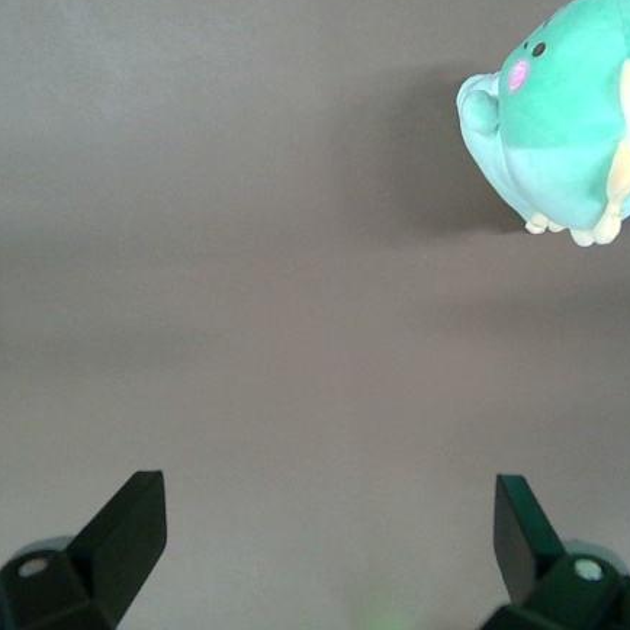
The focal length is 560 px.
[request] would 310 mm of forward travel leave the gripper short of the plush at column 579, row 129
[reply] No
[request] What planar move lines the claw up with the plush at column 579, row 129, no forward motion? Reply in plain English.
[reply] Just 117 mm right and 123 mm up.
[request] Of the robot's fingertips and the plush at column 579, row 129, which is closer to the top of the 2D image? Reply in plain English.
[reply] The plush at column 579, row 129 is closer to the top edge than the robot's fingertips.
